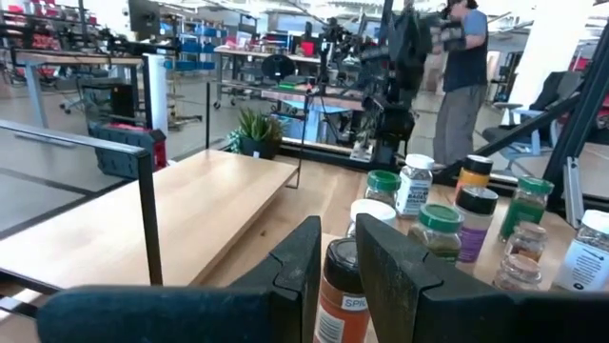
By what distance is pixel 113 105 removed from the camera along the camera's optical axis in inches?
127.04

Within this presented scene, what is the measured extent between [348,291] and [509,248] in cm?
34.0

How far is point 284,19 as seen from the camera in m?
3.920

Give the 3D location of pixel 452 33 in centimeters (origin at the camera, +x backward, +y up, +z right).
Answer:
(-52.6, 24.1, 25.1)

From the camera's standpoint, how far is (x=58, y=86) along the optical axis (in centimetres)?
366.5

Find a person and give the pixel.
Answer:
[464,71]

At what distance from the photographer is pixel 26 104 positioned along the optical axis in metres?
3.272

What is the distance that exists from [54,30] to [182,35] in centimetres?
128.2

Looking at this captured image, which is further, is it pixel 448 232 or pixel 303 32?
pixel 303 32

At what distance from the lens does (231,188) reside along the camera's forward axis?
0.471m

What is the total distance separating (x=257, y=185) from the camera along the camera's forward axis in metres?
0.489

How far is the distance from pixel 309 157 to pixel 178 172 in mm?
355

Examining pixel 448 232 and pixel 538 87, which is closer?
pixel 448 232

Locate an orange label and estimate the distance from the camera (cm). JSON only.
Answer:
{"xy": [339, 295], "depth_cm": 22.9}

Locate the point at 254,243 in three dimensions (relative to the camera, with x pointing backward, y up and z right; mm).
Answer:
(-421, -94, -71)

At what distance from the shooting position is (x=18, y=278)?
0.268 meters

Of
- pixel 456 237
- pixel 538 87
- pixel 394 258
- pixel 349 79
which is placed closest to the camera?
pixel 394 258

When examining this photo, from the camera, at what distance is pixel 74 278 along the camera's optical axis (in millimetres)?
266

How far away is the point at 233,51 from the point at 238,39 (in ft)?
0.640
